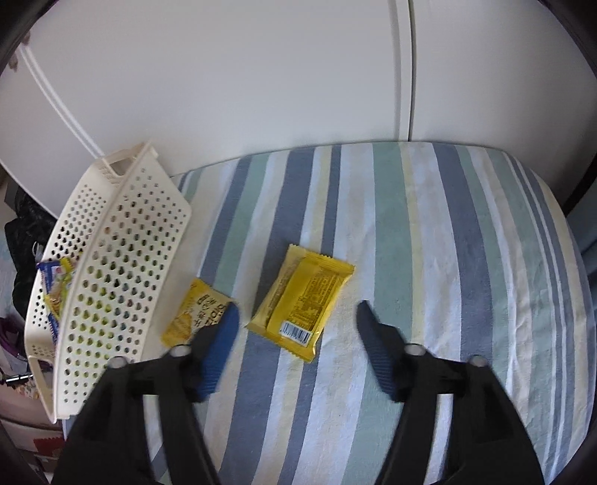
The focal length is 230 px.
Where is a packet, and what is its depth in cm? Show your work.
Position in the image: (293, 313)
Opposite edges: (279, 344), (326, 256)
Size in the image = sqrt((326 - 279)**2 + (344 - 256)**2) = 100 px
Physical size ~ 7.3 cm
Distance = focal length * physical size / size in the image = 230 * 7.3 / 100 = 16.8 cm
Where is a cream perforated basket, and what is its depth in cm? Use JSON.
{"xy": [123, 221], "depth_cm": 14.7}
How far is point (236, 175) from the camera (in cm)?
24.8
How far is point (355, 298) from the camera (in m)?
0.160
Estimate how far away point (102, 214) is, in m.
0.124
